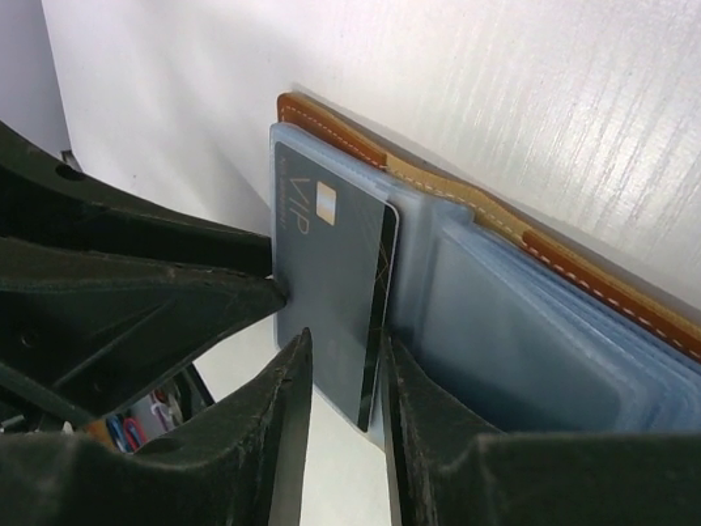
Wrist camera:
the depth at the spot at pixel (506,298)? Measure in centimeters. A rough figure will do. 10 centimetres
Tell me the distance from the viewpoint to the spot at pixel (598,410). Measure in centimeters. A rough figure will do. 8 centimetres
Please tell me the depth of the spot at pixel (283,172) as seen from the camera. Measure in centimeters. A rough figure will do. 16 centimetres
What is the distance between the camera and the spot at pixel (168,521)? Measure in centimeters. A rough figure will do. 5 centimetres
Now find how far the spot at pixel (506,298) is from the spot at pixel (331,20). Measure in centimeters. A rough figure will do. 9 centimetres
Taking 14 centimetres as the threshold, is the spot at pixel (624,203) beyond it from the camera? no
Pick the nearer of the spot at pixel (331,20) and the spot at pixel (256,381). the spot at pixel (256,381)
